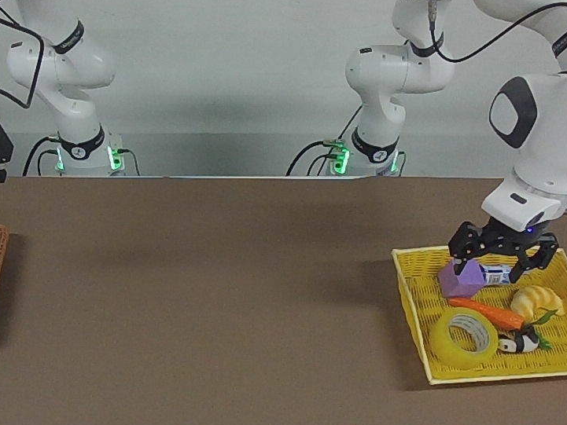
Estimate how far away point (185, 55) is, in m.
1.640
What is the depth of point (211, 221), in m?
1.164
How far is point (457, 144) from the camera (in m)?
1.978
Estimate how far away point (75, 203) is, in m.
1.194
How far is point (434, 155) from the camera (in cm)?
202.4
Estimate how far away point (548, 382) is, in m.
0.918
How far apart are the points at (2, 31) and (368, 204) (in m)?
1.285
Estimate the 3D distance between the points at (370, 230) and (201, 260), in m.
0.409
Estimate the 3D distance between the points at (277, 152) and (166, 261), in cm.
108.6
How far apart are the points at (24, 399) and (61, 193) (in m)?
0.536
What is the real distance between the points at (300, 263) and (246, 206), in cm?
21.2
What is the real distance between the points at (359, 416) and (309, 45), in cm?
125.7
